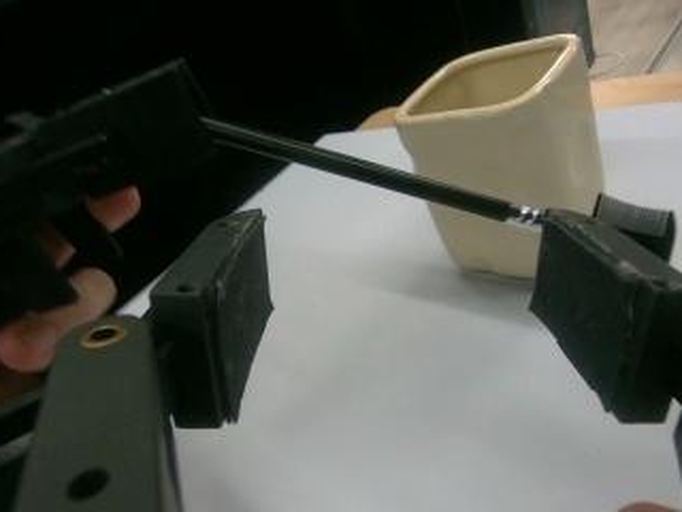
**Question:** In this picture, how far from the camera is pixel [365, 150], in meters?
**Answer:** Around 0.510 m

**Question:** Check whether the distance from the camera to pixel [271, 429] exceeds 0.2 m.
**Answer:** Yes

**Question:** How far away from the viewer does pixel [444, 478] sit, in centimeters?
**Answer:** Around 19.6 cm

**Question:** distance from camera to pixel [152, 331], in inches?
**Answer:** Around 3.0 in

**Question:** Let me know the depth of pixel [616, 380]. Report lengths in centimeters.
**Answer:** Around 7.6 cm

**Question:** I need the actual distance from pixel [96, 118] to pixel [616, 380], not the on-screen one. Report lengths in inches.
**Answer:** Around 5.2 in

